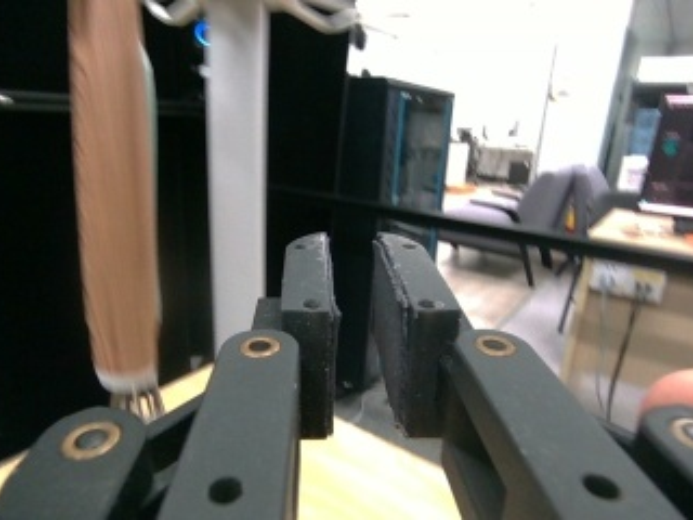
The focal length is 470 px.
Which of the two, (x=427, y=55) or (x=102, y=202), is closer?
(x=102, y=202)

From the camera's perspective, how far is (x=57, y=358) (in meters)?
1.149

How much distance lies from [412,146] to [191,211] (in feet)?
2.657

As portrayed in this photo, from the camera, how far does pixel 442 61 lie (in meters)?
4.619

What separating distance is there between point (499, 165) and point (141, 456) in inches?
196.58

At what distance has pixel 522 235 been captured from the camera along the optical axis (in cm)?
106.9

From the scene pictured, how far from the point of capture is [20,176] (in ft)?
3.250

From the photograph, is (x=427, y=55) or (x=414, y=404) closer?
(x=414, y=404)

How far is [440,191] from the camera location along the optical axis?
2063 millimetres

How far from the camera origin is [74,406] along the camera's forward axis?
3.989 feet

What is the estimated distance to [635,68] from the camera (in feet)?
13.245

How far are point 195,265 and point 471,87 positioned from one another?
4028 mm

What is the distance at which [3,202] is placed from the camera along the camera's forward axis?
97.8cm

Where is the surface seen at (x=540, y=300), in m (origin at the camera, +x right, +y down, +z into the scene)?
(1.199, 0.250, 2.978)

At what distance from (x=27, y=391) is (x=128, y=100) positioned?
48.68 inches

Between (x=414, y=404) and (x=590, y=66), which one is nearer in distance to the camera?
(x=414, y=404)

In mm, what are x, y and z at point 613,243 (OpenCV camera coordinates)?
(553, -33, 998)
